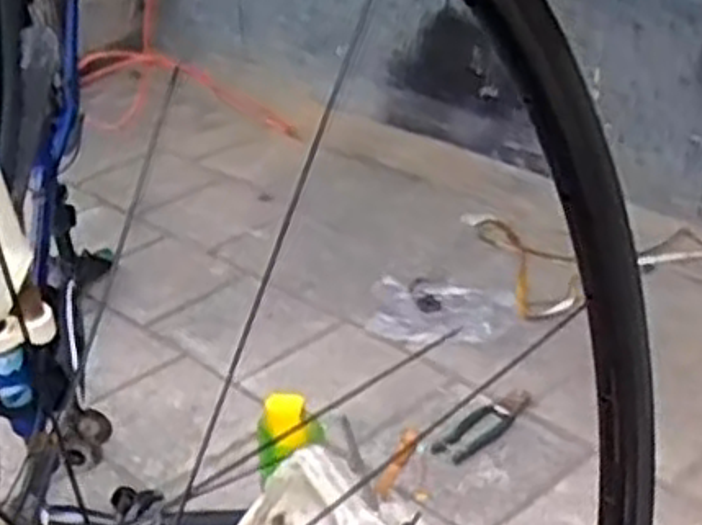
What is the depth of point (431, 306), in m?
1.732
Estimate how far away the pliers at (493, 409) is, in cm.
149.3
